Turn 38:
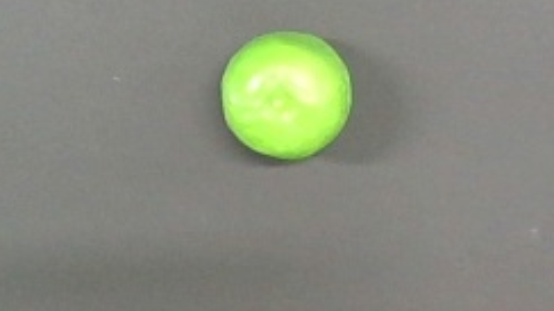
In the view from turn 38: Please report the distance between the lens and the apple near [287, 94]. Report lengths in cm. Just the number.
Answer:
50.2
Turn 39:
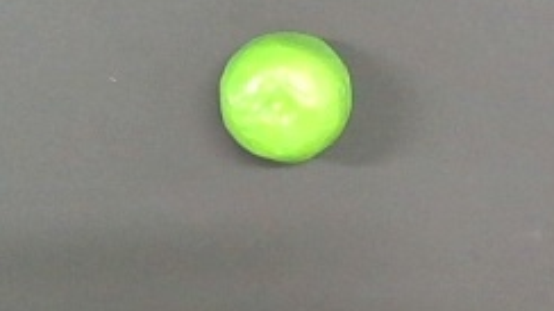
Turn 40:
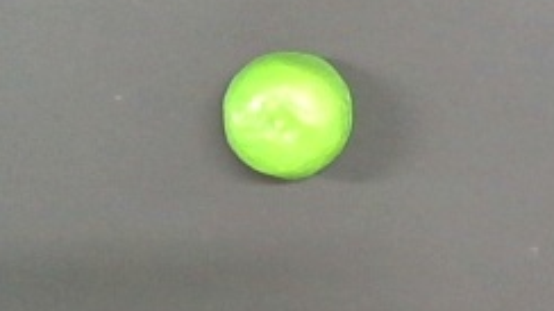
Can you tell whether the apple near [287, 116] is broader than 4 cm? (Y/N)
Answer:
Y
